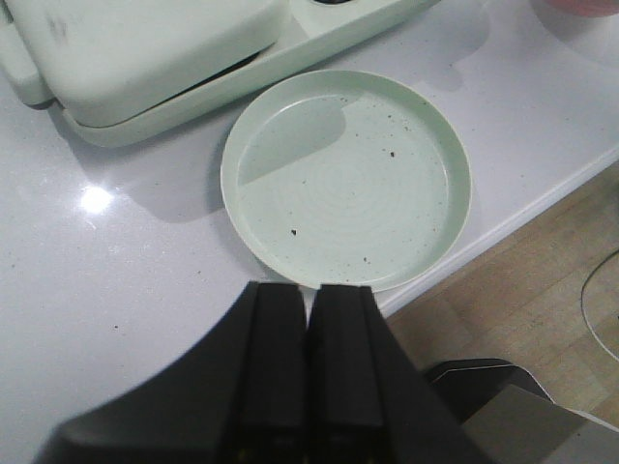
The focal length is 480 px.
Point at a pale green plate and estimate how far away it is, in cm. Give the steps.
Position in the image: (346, 176)
Endpoints: (221, 174), (470, 185)
Apparent span = √((470 - 221)² + (185 - 174)²) = 249 px
True span ≈ 18.7 cm
Distance from the camera = focal length × true span / apparent span = 480 × 18.7 / 249 = 36.0 cm
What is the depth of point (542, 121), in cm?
40.8
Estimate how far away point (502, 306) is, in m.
1.104
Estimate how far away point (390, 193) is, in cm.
37.1
